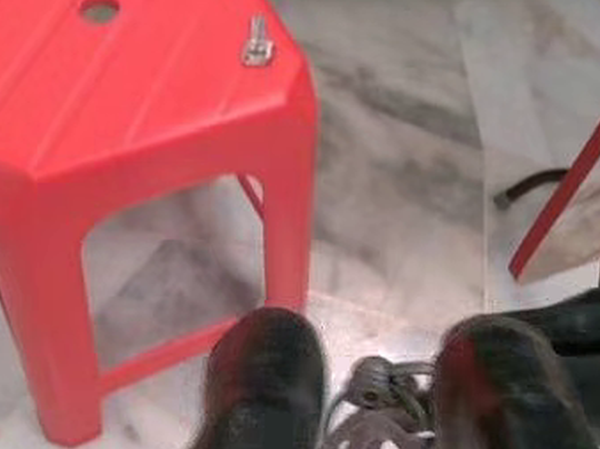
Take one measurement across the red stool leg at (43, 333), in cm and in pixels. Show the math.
Actual size ≈ 7.0 cm
Endpoints: (16, 340), (92, 321)
Size in the image = √((92 - 16)² + (340 - 321)²) = 78 px
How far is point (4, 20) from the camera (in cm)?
52.5
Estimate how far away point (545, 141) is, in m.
1.164
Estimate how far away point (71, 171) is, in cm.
48.4
